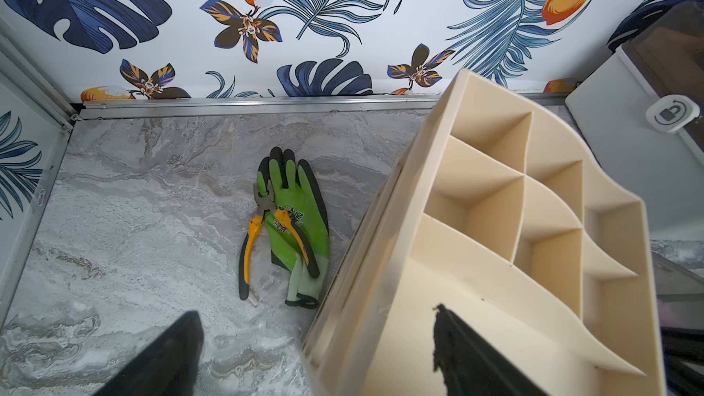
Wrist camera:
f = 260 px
In gripper-forward terms, how far away is the organizer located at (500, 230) from the tips (inches)?
2.2 inches

In gripper-forward terms, how far away is the green glove from the tips (inches)?
11.6 inches

L/R offset to the organizer from the tips (inches)?
right: 3.9 inches

